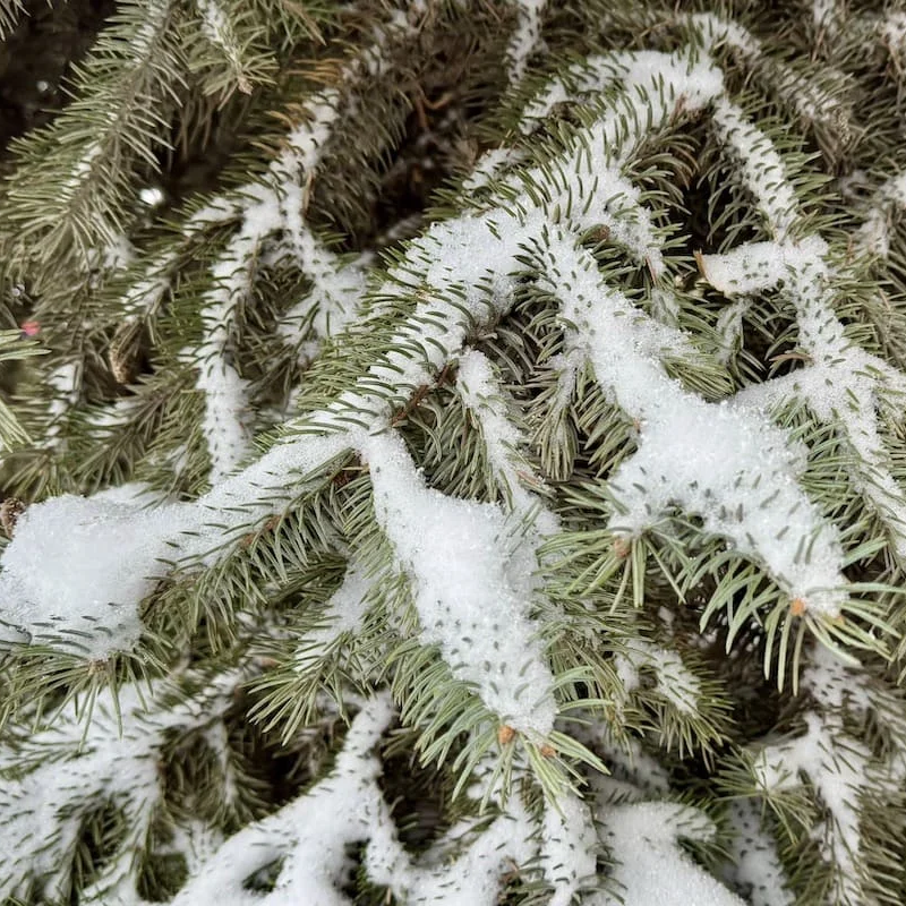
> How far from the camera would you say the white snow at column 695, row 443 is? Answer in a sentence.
The distance between the lens and the white snow at column 695, row 443 is 28.3 centimetres.
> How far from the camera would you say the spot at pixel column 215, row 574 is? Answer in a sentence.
The distance between the lens and the spot at pixel column 215, row 574 is 32.1 centimetres.
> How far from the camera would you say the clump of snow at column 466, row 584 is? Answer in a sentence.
The distance between the lens and the clump of snow at column 466, row 584 is 29.3 centimetres.
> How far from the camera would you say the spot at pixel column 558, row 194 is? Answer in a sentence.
The distance between the lens and the spot at pixel column 558, row 194 is 35.1 centimetres.
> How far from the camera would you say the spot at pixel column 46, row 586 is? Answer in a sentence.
The distance between the lens and the spot at pixel column 46, row 586 is 30.8 centimetres.
